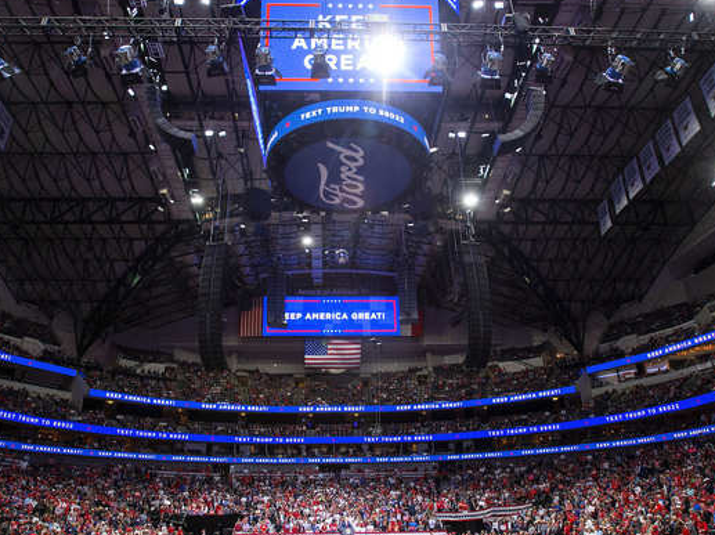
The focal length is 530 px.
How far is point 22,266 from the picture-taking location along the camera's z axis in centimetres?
3272

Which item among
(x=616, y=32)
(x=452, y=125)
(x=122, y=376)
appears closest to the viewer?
(x=616, y=32)

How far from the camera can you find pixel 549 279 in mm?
37347

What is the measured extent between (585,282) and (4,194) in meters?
36.2

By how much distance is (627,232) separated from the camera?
31873mm

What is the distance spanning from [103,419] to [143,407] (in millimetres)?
8025

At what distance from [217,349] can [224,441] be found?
23907mm

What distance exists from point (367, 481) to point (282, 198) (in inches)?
1191

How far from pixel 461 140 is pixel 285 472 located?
95.9 feet

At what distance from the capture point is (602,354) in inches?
1506

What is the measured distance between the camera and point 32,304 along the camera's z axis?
35927mm

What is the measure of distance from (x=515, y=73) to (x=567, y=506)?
834 inches

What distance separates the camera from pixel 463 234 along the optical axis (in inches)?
1182

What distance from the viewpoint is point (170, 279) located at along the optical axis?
37682 millimetres

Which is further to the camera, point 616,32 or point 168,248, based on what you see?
point 168,248

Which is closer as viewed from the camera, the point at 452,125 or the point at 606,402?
the point at 452,125

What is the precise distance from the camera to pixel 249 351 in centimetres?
4690

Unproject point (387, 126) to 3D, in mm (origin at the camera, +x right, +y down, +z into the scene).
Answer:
(700, -3282, 12408)

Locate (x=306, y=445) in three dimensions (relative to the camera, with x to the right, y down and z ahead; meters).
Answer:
(-4.07, 14.08, 42.15)

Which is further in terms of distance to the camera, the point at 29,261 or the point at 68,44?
the point at 29,261

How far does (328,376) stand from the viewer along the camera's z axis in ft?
157

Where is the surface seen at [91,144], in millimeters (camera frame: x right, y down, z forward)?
(-11758, -5449, 23320)

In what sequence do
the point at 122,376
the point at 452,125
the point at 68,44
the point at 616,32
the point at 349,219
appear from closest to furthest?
the point at 616,32 → the point at 68,44 → the point at 452,125 → the point at 349,219 → the point at 122,376
